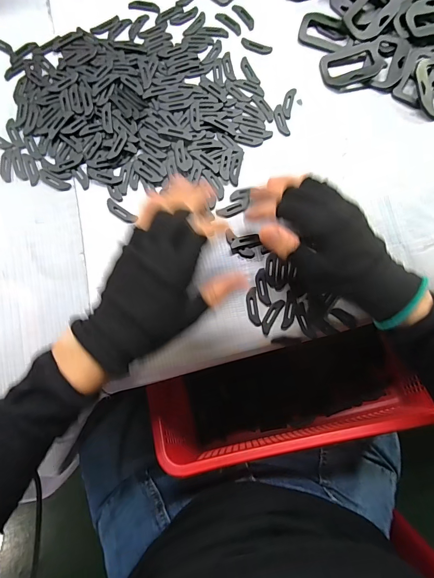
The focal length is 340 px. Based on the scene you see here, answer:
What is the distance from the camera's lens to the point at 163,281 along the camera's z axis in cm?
24.6

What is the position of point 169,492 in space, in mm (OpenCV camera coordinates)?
(-56, 241, 405)

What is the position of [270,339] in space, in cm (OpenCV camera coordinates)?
(5.0, 4.7, 31.9)

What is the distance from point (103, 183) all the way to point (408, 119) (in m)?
0.324

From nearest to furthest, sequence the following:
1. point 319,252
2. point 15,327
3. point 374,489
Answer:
point 319,252 → point 15,327 → point 374,489

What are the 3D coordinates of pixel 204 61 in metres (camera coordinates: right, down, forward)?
(-0.014, -0.247, 0.372)

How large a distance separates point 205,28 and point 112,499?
582 millimetres

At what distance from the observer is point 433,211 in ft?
1.115

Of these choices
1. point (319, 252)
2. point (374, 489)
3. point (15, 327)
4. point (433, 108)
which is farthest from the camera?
point (374, 489)

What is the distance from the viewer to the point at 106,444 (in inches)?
17.94

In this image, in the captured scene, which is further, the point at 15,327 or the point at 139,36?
the point at 139,36

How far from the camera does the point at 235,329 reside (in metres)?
0.318

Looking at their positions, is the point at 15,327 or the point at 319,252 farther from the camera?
the point at 15,327

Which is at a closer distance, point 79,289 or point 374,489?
point 79,289

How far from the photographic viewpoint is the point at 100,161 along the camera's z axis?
34.7 cm

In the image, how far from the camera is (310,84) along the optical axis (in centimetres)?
36.8

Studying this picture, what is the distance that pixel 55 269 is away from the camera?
0.327 m

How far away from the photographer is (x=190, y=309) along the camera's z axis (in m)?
0.264

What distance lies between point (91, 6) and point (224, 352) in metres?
0.413

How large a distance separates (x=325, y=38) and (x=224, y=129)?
162 mm

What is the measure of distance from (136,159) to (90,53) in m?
0.136

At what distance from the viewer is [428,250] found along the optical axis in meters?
0.332

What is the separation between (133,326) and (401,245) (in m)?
0.267
